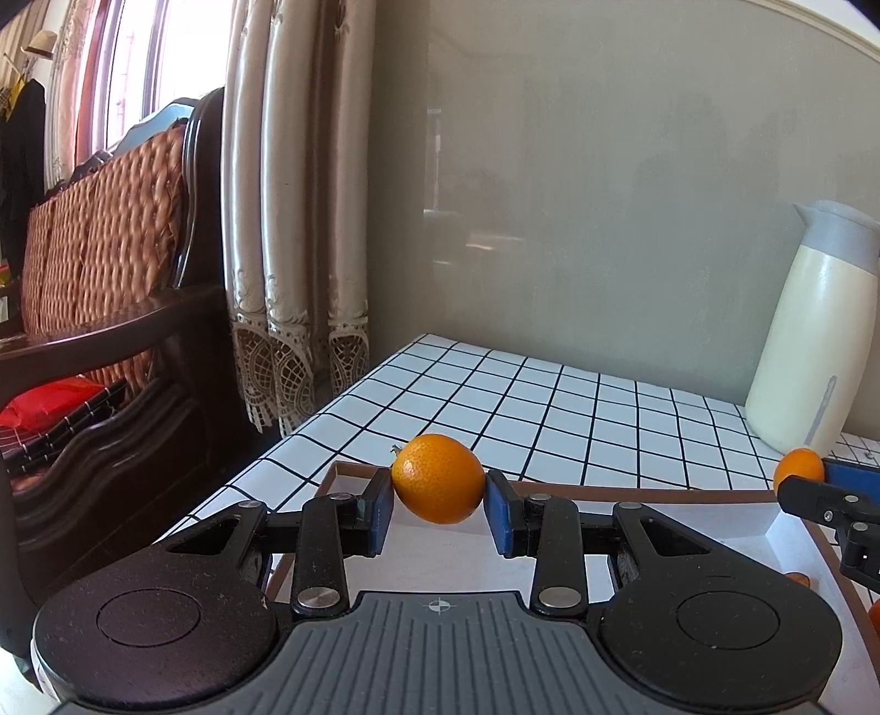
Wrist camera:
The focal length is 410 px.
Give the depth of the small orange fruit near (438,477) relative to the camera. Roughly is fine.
0.13 m.
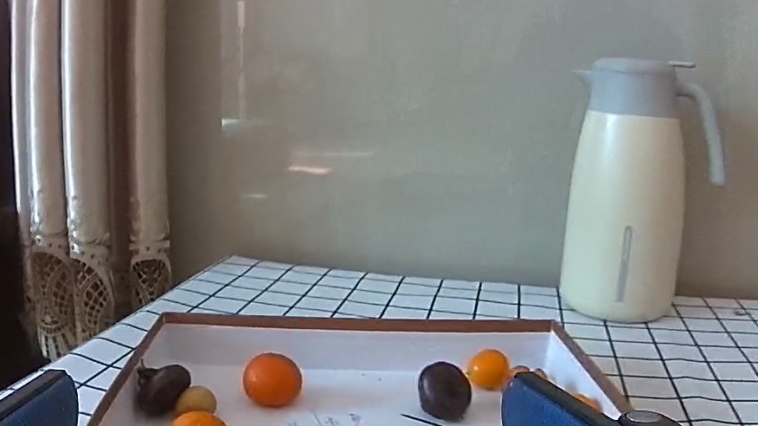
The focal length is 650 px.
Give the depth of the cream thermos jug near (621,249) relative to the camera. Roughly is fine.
0.60 m.
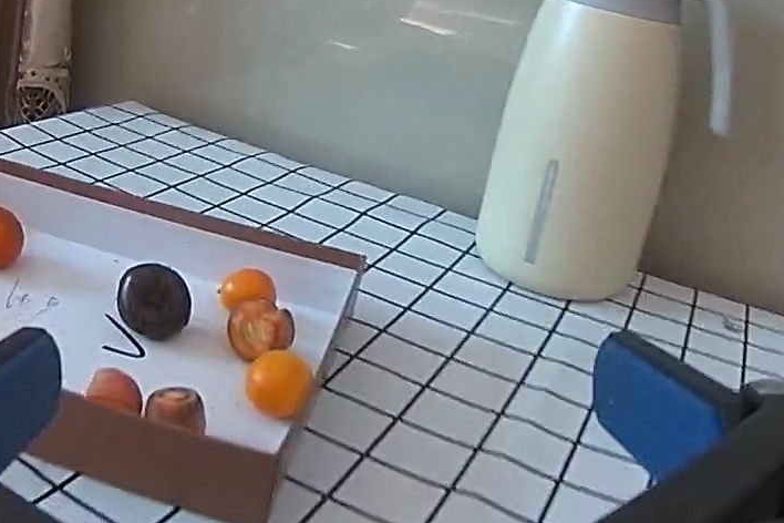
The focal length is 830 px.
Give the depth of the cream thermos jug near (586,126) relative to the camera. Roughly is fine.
0.56 m.
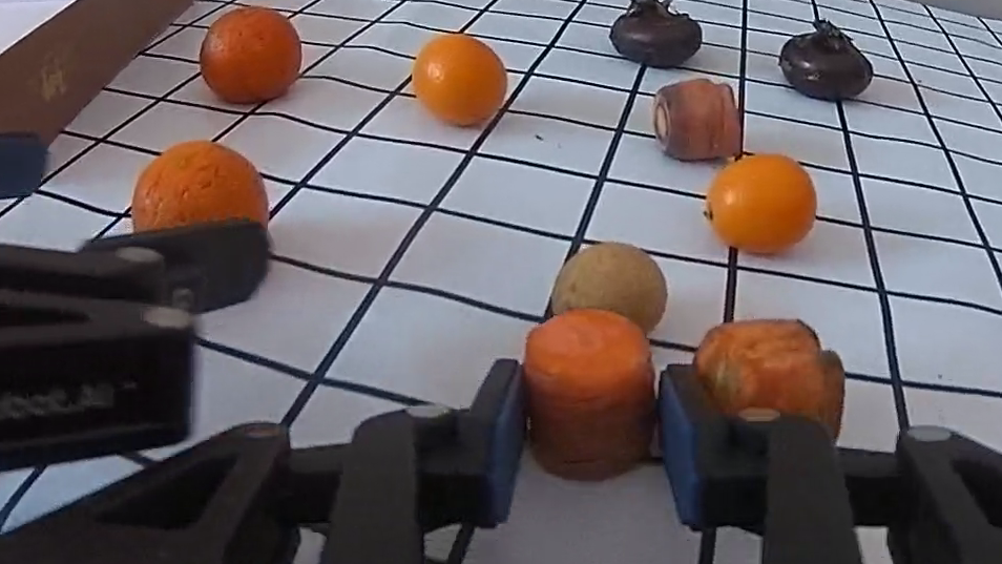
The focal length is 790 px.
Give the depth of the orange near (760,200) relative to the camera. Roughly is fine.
0.23 m.
